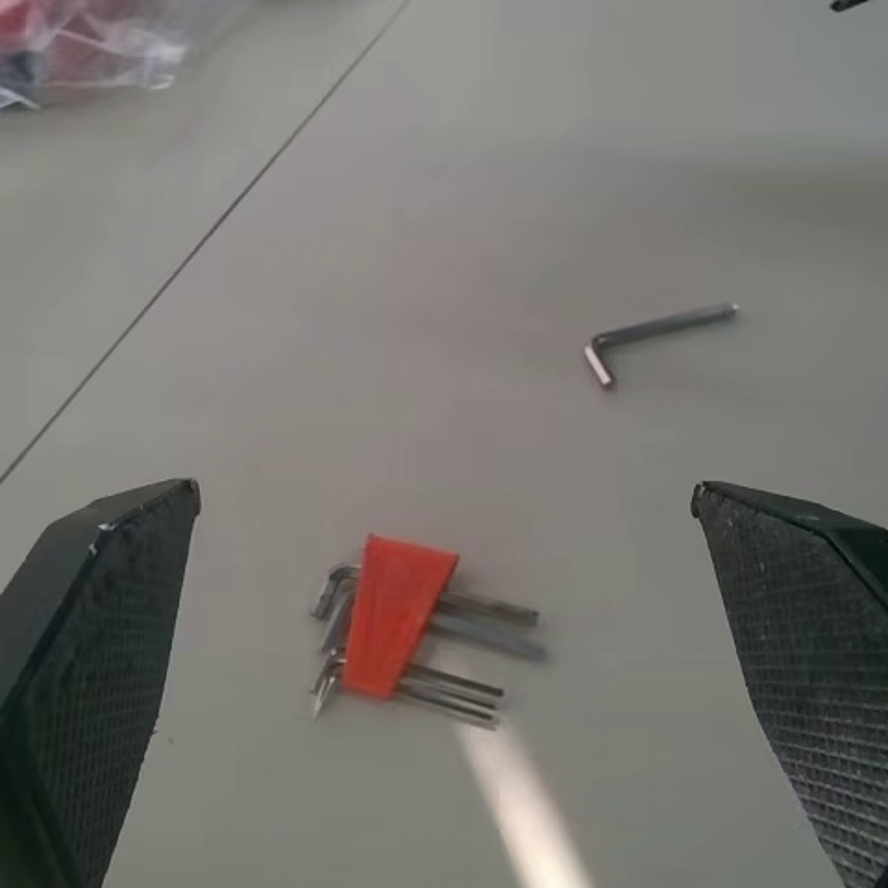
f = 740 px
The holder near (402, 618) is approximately 22 mm in width.
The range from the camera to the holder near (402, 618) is 216 mm.
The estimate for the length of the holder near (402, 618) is 48 mm.
